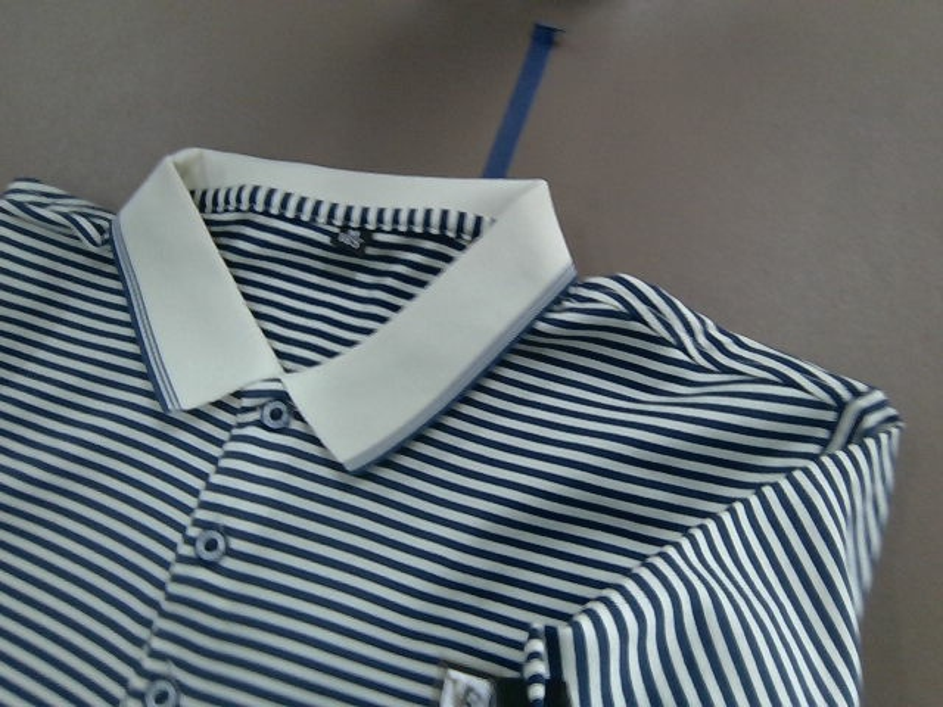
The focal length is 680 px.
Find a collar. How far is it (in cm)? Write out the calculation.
Location: (369, 398)
Edges: (130, 296), (520, 332)
Span in pixels = sqrt((520 - 130)**2 + (332 - 296)**2) = 392 px
Real span ~ 15.9 cm
Depth = focal length * real span / span in pixels = 680 * 15.9 / 392 = 27.6 cm
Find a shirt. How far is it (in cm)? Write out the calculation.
Location: (339, 449)
Edges: (450, 180), (450, 669)
Span in pixels = 669 - 180 = 489 px
Real span ~ 18.2 cm
Depth = focal length * real span / span in pixels = 680 * 18.2 / 489 = 25.3 cm
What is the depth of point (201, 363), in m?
0.26
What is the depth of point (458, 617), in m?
0.22
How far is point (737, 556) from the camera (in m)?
0.21
